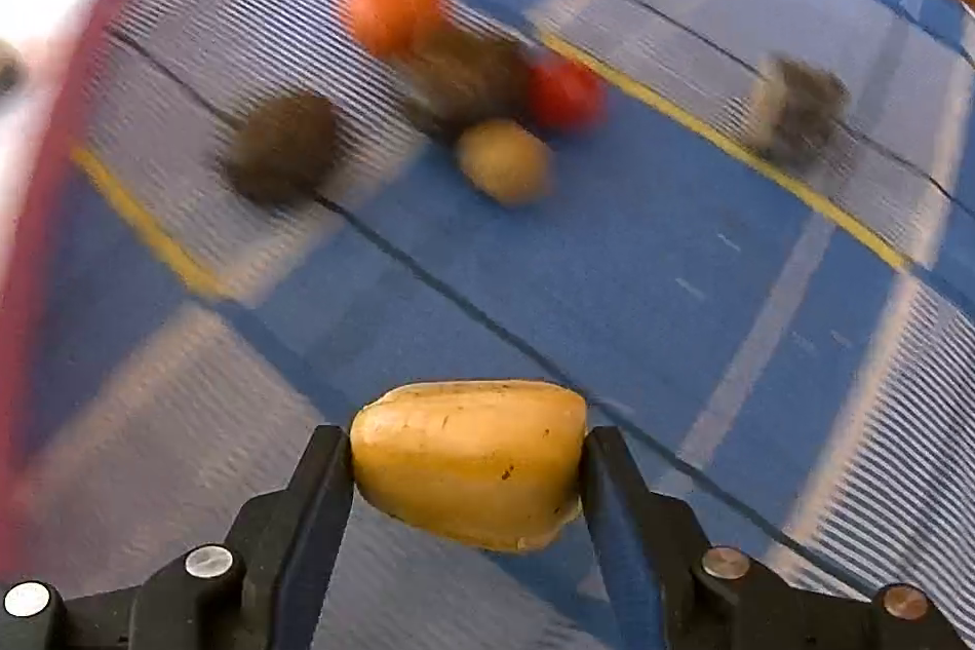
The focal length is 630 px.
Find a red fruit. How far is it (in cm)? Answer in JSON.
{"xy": [567, 94], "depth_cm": 20.1}
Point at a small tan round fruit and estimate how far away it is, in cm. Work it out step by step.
Pixel: (504, 160)
Opposite edges: (464, 134), (548, 190)
Apparent size = √((548 − 464)² + (190 − 134)²) = 101 px
True size ≈ 3.1 cm
Distance from the camera = focal length × true size ÷ apparent size = 630 × 3.1 ÷ 101 = 19.3 cm
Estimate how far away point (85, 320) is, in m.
0.179
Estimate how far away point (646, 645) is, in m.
0.071
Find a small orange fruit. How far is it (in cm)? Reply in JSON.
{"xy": [395, 2], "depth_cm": 20.9}
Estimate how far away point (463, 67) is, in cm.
18.9
